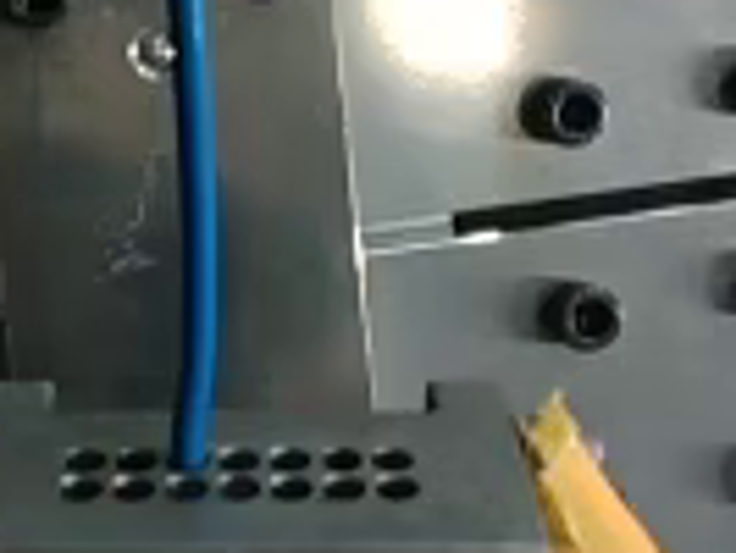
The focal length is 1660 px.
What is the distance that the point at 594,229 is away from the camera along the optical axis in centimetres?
24.3

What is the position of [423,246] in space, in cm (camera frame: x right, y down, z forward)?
(0.8, -0.4, 23.7)

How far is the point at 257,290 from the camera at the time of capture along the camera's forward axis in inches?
8.96

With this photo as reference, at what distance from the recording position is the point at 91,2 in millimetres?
215

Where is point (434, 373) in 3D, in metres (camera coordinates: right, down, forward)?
(0.009, 0.014, 0.241)

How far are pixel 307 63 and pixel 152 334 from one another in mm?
42

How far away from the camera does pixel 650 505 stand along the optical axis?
0.830 ft

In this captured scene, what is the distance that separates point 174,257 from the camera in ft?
0.735

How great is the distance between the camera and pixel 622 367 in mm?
248

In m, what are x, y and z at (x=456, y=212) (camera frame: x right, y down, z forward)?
(0.013, -0.009, 0.239)

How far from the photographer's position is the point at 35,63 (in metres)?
0.215

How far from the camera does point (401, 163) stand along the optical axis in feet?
0.769

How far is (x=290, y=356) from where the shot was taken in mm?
231

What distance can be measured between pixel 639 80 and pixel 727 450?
0.057m

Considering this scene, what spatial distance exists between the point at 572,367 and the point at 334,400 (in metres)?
0.037
